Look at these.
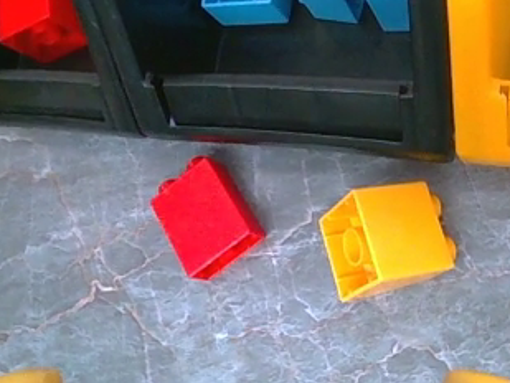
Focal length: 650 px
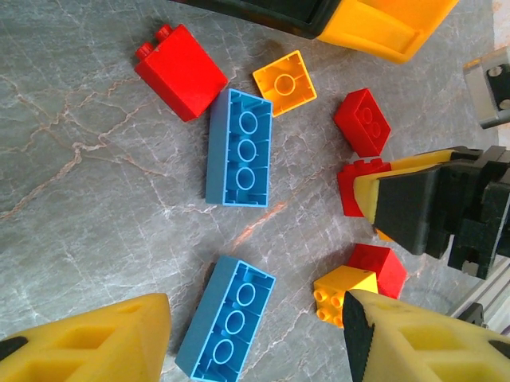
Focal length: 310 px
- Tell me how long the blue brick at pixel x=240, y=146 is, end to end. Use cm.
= 6.4
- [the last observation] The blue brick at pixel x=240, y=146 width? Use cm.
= 3.7
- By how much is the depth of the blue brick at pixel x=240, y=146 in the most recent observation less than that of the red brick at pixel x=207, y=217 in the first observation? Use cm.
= 7.1
